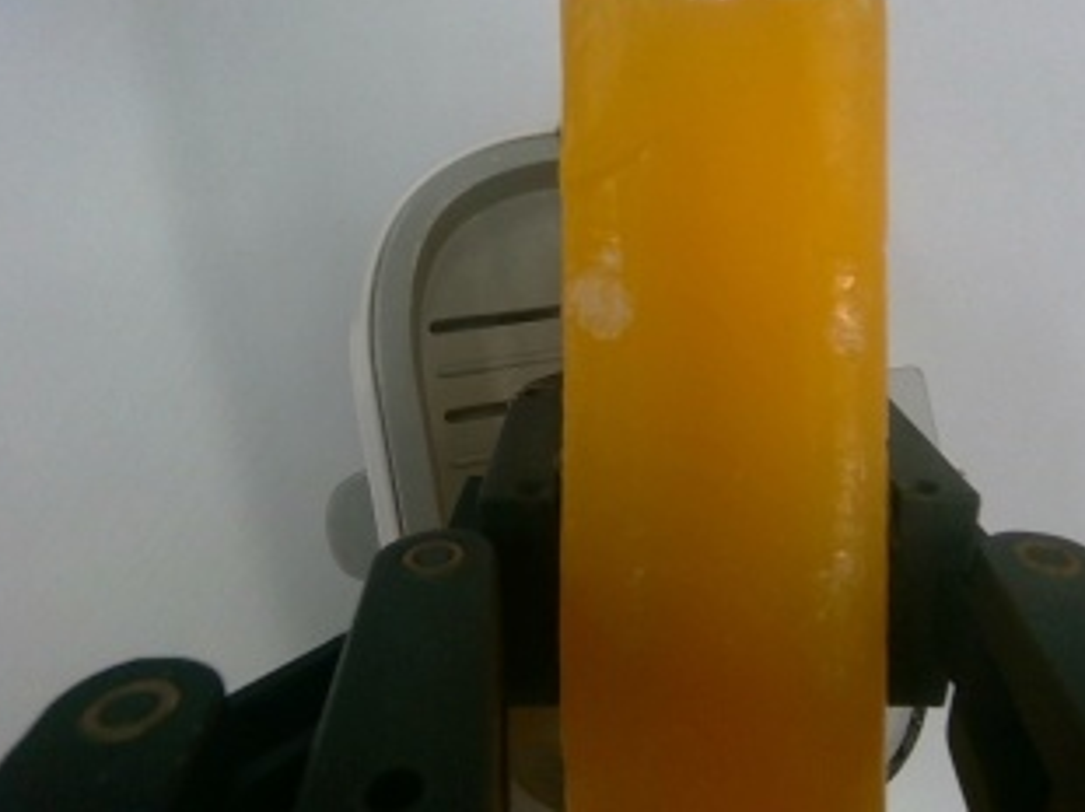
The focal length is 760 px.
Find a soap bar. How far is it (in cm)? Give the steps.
Pixel: (726, 176)
Endpoints: (565, 392), (883, 392)
Size in pixels = 883 - 565 = 318 px
Real size ≈ 3.0 cm
Depth = focal length * real size / size in pixels = 760 * 3.0 / 318 = 7.2 cm
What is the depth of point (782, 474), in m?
0.07
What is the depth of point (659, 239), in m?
0.07
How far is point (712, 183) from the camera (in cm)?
7.0
